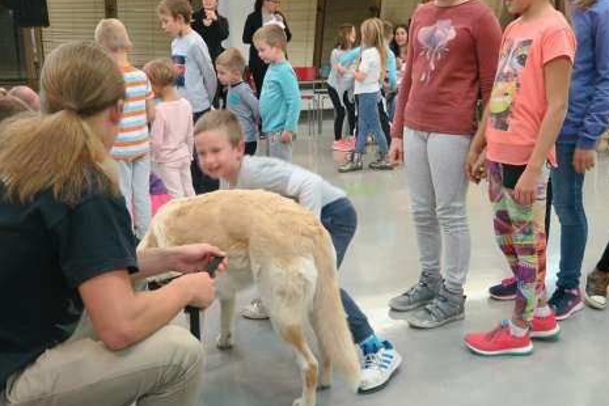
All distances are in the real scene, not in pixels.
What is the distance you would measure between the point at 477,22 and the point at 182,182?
2.31 m

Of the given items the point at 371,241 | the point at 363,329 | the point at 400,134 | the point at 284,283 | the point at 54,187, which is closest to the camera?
the point at 54,187

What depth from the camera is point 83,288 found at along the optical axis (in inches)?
57.3

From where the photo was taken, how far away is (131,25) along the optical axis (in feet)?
31.9

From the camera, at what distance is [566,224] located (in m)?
3.09

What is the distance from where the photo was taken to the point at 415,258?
13.4ft

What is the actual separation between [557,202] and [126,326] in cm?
232

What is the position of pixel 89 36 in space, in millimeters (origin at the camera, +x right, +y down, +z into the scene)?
(-3080, -2392, 9534)

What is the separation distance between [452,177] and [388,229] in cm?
183

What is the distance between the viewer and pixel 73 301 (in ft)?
5.26

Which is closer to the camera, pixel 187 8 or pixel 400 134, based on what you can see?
pixel 400 134

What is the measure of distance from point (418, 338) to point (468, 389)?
0.49 metres

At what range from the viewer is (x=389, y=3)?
36.8 ft

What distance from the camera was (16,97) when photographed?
275 cm

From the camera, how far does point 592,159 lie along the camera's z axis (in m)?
2.87

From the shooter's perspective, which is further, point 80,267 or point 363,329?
point 363,329

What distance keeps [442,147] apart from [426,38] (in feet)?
1.63

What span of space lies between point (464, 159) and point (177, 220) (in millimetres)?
1329

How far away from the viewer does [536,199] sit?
2666mm

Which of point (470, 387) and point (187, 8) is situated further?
point (187, 8)

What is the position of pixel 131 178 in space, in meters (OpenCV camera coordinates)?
(-1.01, -0.14, 3.84)

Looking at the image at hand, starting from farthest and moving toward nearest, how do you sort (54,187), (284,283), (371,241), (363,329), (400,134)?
(371,241), (400,134), (363,329), (284,283), (54,187)

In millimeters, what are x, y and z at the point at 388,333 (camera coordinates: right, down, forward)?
(404, 627, 3065)
